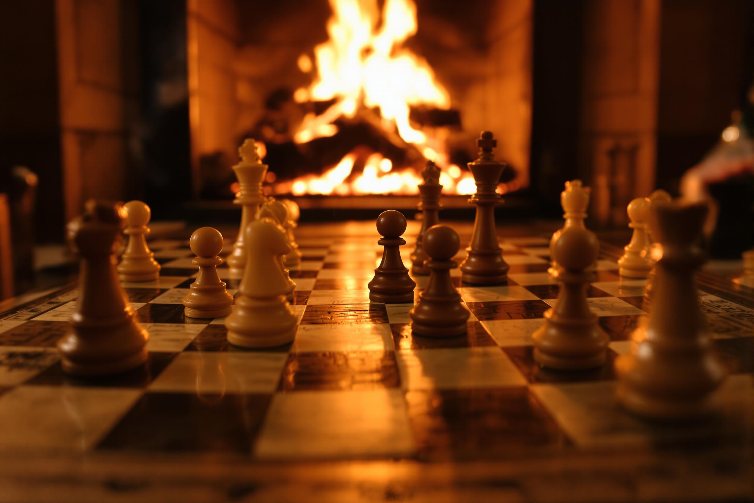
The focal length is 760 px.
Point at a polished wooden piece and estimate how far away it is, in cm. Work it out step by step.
Pixel: (101, 299)
Endpoints: (96, 201), (104, 373)
Size in the image = √((104 − 96)² + (373 − 201)²) = 172 px
Real size ≈ 6.1 cm
Depth = focal length × real size ÷ size in the image = 760 × 6.1 ÷ 172 = 27.0 cm
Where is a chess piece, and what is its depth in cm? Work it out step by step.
Pixel: (672, 328)
Endpoints: (666, 418), (680, 201)
Size in the image = √((680 − 666)² + (418 − 201)²) = 217 px
Real size ≈ 6.8 cm
Depth = focal length × real size ÷ size in the image = 760 × 6.8 ÷ 217 = 23.8 cm
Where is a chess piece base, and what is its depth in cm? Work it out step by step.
Pixel: (103, 348)
Endpoints: (60, 354), (148, 337)
Size in the image = √((148 − 60)² + (354 − 337)²) = 90 px
Real size ≈ 3.2 cm
Depth = focal length × real size ÷ size in the image = 760 × 3.2 ÷ 90 = 27.0 cm
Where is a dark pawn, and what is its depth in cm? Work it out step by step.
Pixel: (439, 289)
Endpoints: (439, 336), (441, 225)
Size in the image = √((441 − 439)² + (336 − 225)²) = 111 px
Real size ≈ 4.6 cm
Depth = focal length × real size ÷ size in the image = 760 × 4.6 ÷ 111 = 31.5 cm
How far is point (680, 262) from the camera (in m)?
0.238
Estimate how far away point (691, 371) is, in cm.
23.1
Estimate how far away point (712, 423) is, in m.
0.228
